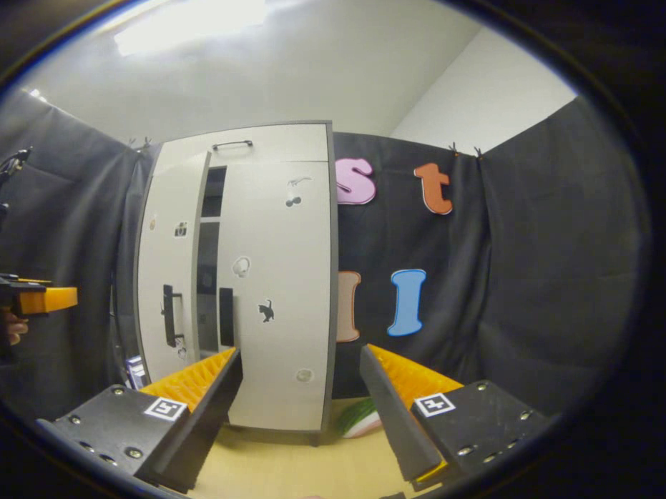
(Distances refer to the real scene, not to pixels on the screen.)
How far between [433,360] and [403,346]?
21.3cm

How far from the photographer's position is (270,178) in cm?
50.7

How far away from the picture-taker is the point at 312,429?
17.50 inches

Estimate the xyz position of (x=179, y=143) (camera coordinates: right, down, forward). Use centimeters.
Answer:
(-44.7, -37.8, 51.2)

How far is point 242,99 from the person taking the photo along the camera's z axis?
5.069 feet

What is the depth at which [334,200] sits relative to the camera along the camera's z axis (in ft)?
1.712

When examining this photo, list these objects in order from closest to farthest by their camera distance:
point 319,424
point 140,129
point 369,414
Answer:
point 319,424 < point 369,414 < point 140,129

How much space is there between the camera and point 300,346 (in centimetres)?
46.9

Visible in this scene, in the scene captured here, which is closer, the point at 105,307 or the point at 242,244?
the point at 242,244

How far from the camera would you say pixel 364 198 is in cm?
90.2

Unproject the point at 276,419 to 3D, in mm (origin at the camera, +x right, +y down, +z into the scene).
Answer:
(-126, 507, 433)

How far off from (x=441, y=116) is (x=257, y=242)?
1.810 metres

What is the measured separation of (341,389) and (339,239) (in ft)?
2.442

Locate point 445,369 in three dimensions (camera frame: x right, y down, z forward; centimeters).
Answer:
(59.9, 66.9, 91.9)

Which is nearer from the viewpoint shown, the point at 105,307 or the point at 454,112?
the point at 105,307

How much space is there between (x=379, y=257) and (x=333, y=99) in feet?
5.969

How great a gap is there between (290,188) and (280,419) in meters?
0.673

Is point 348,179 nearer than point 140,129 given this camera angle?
Yes

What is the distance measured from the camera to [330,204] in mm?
520

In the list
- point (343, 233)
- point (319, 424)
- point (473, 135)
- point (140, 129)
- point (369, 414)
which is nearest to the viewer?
point (319, 424)

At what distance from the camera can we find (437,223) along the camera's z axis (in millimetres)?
949

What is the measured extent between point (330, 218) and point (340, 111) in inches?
79.27

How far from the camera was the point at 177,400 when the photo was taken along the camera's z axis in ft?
0.209
